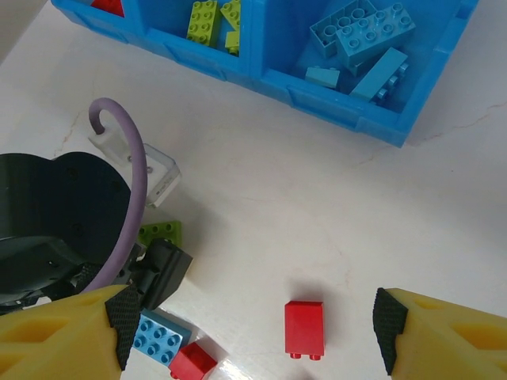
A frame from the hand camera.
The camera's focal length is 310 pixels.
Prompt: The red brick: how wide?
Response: 3.2 centimeters

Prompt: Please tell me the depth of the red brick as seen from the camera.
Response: 25.6 centimeters

